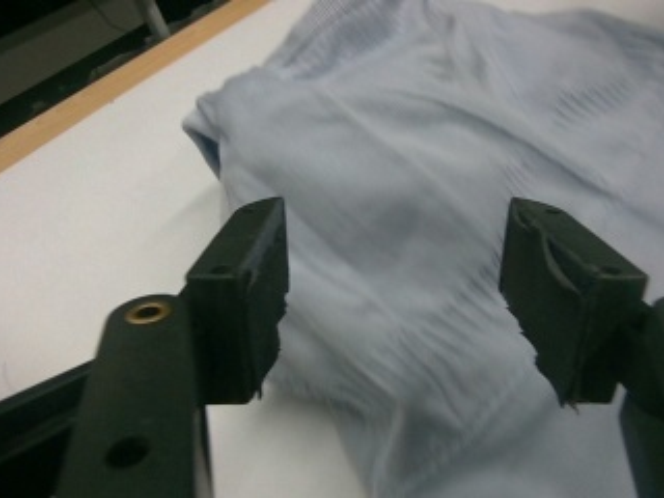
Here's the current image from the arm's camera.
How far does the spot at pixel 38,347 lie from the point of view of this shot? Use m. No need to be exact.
Approximately 0.23 meters.
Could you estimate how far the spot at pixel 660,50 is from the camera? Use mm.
The camera is 255 millimeters from the spot at pixel 660,50.
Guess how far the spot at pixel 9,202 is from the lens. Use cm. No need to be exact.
31 centimeters, roughly.
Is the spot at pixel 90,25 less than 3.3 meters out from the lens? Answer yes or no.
Yes
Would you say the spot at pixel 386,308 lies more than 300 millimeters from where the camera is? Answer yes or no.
No
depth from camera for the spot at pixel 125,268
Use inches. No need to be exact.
The spot at pixel 125,268 sits about 10 inches away.
